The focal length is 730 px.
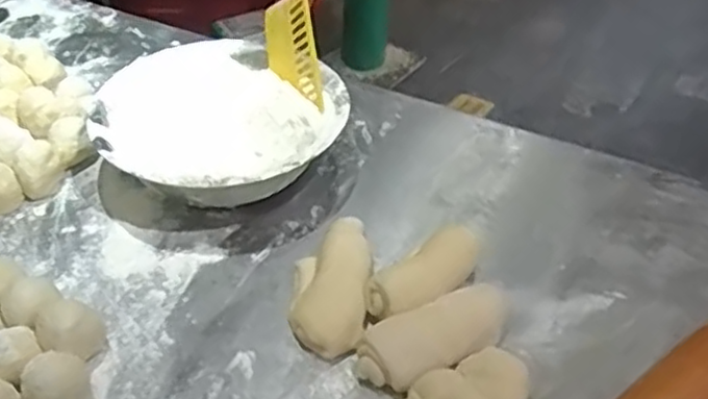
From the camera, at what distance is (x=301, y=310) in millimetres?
656

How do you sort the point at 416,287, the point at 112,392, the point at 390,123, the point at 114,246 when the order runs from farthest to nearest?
the point at 390,123
the point at 114,246
the point at 416,287
the point at 112,392

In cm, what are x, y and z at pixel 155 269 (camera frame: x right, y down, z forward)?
(-19.6, 6.9, 71.0)

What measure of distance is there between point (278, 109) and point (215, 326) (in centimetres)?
24.8

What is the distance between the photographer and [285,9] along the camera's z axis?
828mm

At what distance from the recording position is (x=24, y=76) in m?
0.891

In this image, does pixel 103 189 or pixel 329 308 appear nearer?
pixel 329 308

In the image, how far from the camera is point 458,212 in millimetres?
801

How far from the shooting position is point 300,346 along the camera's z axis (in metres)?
0.642

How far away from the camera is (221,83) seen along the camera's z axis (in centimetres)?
86.0

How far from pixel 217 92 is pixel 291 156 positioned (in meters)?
0.172

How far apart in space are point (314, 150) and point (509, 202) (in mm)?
229

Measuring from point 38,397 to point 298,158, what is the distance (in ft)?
1.056

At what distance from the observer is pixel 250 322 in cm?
66.2

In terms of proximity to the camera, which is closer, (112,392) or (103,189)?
(112,392)

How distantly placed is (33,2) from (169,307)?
718mm

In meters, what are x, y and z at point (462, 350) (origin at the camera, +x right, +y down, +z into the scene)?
(0.089, 0.125, 0.627)

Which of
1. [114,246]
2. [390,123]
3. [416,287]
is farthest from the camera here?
[390,123]

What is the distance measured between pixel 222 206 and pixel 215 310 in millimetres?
131

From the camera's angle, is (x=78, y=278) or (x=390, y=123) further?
(x=390, y=123)

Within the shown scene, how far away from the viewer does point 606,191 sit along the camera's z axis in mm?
833

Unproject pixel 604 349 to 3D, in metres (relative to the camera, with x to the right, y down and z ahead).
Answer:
(0.214, 0.129, 0.663)

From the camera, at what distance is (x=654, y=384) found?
577mm
